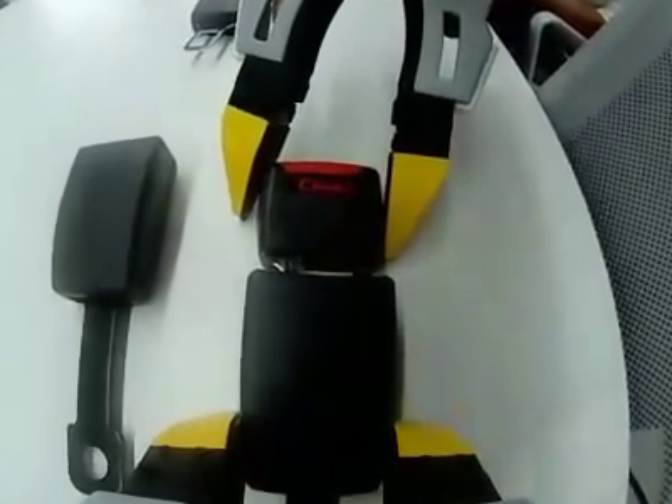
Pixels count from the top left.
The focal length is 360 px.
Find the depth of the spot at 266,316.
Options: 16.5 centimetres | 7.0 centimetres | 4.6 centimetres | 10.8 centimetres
10.8 centimetres
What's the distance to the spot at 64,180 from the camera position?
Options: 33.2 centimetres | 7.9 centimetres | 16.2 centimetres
16.2 centimetres
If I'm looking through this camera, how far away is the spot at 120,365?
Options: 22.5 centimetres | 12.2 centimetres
12.2 centimetres
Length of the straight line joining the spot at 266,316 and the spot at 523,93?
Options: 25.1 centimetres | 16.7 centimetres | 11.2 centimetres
25.1 centimetres
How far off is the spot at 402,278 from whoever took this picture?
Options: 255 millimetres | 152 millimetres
152 millimetres
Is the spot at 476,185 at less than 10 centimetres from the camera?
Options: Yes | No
No
